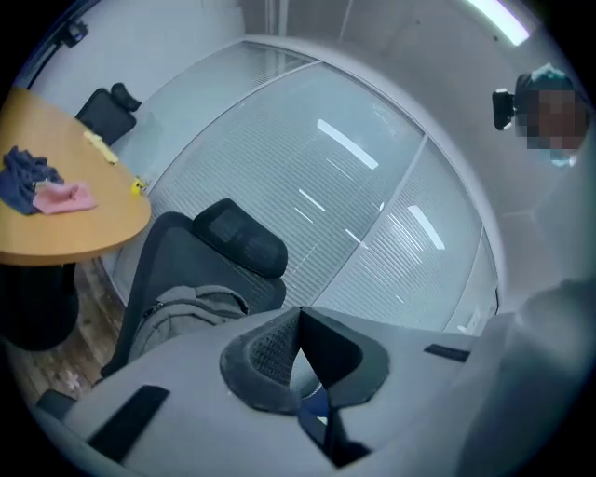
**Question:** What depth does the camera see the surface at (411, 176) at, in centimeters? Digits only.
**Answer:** 72

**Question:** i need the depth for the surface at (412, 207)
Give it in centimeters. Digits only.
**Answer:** 71

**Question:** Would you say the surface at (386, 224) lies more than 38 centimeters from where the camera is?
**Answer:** yes

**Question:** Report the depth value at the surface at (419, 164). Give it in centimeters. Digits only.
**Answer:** 74

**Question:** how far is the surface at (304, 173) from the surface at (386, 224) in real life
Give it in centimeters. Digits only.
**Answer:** 51

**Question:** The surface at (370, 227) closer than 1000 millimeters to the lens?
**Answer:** yes

